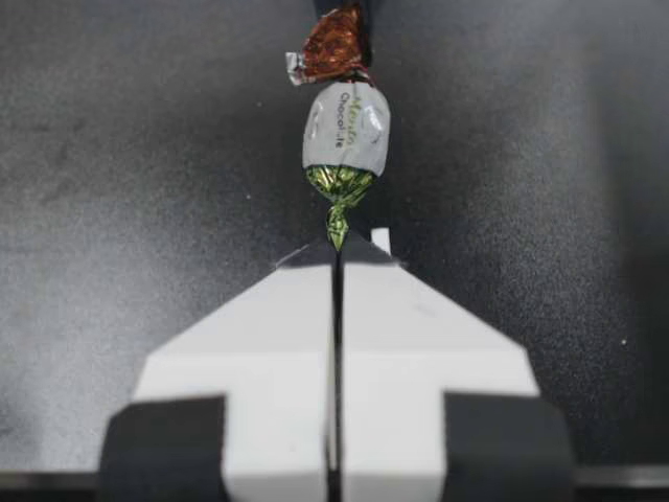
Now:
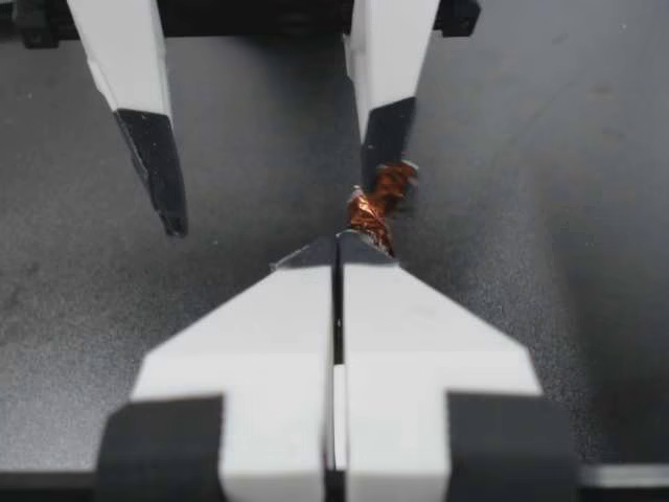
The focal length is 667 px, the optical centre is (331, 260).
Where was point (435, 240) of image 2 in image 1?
[480, 109]
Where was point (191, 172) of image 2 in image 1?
[233, 29]
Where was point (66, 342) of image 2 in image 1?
[117, 198]
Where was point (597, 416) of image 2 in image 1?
[626, 286]
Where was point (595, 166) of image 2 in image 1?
[647, 39]
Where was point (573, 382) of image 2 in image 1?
[606, 253]
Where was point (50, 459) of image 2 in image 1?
[111, 307]
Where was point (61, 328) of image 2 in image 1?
[111, 185]
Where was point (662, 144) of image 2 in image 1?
out of view
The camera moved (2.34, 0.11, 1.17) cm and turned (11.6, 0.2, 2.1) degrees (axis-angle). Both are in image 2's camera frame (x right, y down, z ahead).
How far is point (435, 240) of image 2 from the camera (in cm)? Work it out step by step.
In image 1: (480, 109)
Lens distortion: small
Corrected for the turn = (480, 109) rotated by (-11.6, -0.2, -2.1) degrees = (471, 241)
Disparity in x = 471 - 435 = 36 px
Pixels from centre = 471 - 331 = 140 px
Depth = (focal length * move right - pixels from centre * move ahead) / disparity = (667 * 2.34 - 140 * 1.17) / 36 = (1560.78 - 163.8) / 36 = 1396.98 / 36 = 38.8 cm
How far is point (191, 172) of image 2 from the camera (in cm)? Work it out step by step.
In image 1: (233, 29)
Lens distortion: small
Corrected for the turn = (233, 29) rotated by (-11.6, -0.2, -2.1) degrees = (230, 176)
Disparity in x = 230 - 191 = 39 px
Pixels from centre = 230 - 331 = -101 px
Depth = (focal length * move right - pixels from centre * move ahead) / disparity = (667 * 2.34 - (-101) * 1.17) / 39 = (1560.78 - (-118.17)) / 39 = 1678.95 / 39 = 43.1 cm
